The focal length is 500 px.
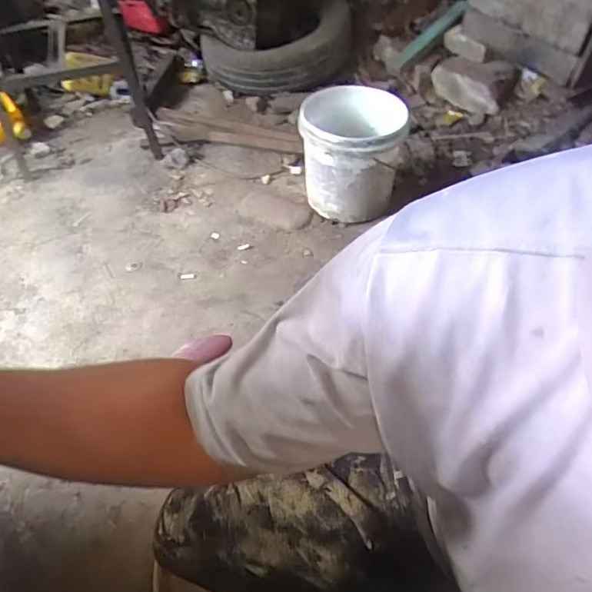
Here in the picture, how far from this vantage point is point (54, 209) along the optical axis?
1357 millimetres

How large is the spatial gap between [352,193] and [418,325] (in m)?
1.013

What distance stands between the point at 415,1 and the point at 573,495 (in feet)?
6.427

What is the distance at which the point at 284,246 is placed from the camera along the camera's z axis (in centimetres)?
125.2

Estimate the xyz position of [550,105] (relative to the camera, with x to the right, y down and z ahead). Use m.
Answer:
(0.698, -0.522, 1.361)

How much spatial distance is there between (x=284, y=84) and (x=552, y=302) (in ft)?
5.075

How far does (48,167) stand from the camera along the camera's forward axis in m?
1.428

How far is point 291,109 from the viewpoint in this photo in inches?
62.30

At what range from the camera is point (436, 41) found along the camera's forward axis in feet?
5.194

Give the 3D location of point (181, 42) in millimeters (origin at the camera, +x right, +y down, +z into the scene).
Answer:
(-448, -993, 1947)

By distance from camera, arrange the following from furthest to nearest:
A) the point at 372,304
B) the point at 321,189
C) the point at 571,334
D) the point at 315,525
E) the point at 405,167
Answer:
the point at 405,167
the point at 321,189
the point at 315,525
the point at 372,304
the point at 571,334

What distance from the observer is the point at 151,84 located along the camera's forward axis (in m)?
1.698

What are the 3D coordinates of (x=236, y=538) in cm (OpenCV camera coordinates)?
(-6.9, 28.1, 57.5)

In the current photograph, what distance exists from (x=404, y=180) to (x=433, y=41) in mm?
609

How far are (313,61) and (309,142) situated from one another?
23.06 inches

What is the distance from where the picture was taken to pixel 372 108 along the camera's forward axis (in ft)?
4.047

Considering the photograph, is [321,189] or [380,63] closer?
[321,189]

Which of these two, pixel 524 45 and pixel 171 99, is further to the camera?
pixel 171 99

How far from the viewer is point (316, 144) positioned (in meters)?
1.137

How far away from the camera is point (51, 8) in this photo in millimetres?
2195

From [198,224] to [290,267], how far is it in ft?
0.948

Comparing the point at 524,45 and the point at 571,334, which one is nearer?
the point at 571,334

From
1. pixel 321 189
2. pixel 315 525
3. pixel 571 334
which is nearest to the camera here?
pixel 571 334
